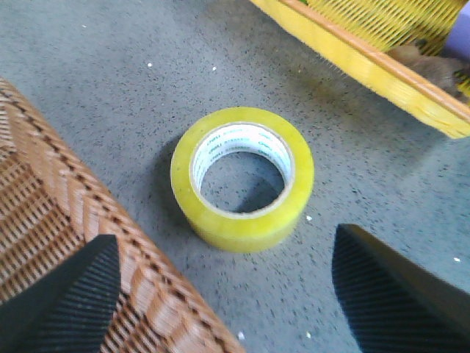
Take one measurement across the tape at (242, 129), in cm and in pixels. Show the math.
Actual size: about 11.0 cm
Opposite edges: (176, 146), (303, 208)
Apparent size = sqrt((303 - 176)^2 + (208 - 146)^2) = 141 px
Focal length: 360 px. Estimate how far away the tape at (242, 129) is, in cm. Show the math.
Distance from the camera = focal length * actual size / apparent size = 360 * 11.0 / 141 = 28.1 cm
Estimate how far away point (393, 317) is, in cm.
7.9
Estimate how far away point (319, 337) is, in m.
0.27
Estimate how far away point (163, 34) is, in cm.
41.2
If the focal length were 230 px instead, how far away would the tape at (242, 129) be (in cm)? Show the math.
Distance from the camera = focal length * actual size / apparent size = 230 * 11.0 / 141 = 17.9 cm
